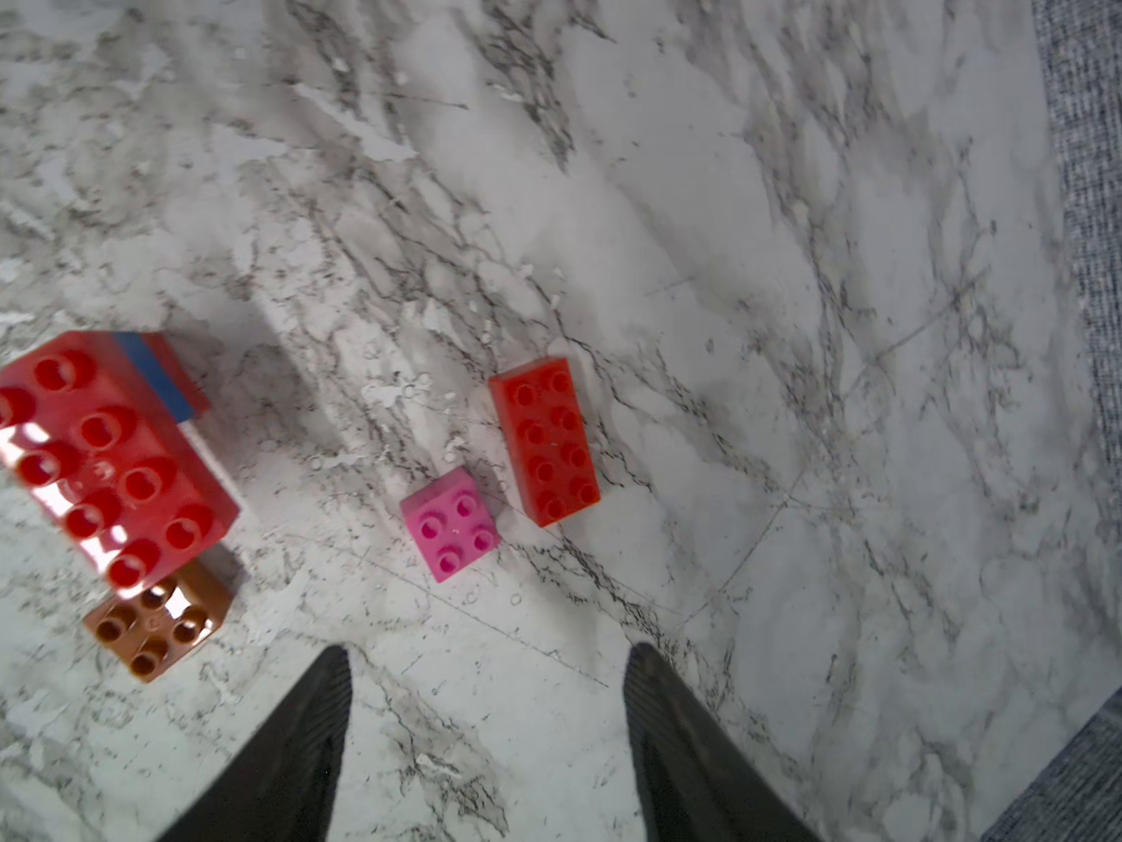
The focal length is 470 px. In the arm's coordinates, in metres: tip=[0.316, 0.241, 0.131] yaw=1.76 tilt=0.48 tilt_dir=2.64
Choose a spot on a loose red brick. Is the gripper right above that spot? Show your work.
Loose red brick: at (545, 440)
Going straight down, the gripper lands at: (415, 518)
Error right in the image ~ 0.054 m
Error up in the image ~ 0.028 m
Image right, in the arm's axes = (cos(yaw), sin(yaw)) = (cos(1.76), sin(1.76)) = (-0.188, 0.982)
Image up, in the arm's axes = (-sin(yaw), cos(yaw)) = (-0.982, -0.188)
Move = error right * image right + error up * image up = 0.054 * (-0.188, 0.982) + 0.028 * (-0.982, -0.188) = (-0.038, 0.048) m
Target = tip + move = (0.316, 0.241) + (-0.038, 0.048) = (0.278, 0.289) m
Length of the move = sqrt((-0.038)**2 + 0.048**2) = 0.061 m
Lined up (within 0.02 m)? 0.061 >= 0.02, so no
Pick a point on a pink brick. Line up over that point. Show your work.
Pink brick: at (449, 526)
Going straight down, the gripper lands at: (415, 518)
Error right in the image ~ 0.014 m
Error up in the image ~ -0.004 m
Image right, in the arm's axes = (cos(yaw), sin(yaw)) = (cos(1.76), sin(1.76)) = (-0.188, 0.982)
Image up, in the arm's axes = (-sin(yaw), cos(yaw)) = (-0.982, -0.188)
Move = error right * image right + error up * image up = 0.014 * (-0.188, 0.982) + (-0.004) * (-0.982, -0.188) = (0.001, 0.014) m
Target = tip + move = (0.316, 0.241) + (0.001, 0.014) = (0.317, 0.255) m
Length of the move = sqrt(0.001**2 + 0.014**2) = 0.014 m
Lined up already (within 0.02 m)? 0.014 < 0.02, so yes
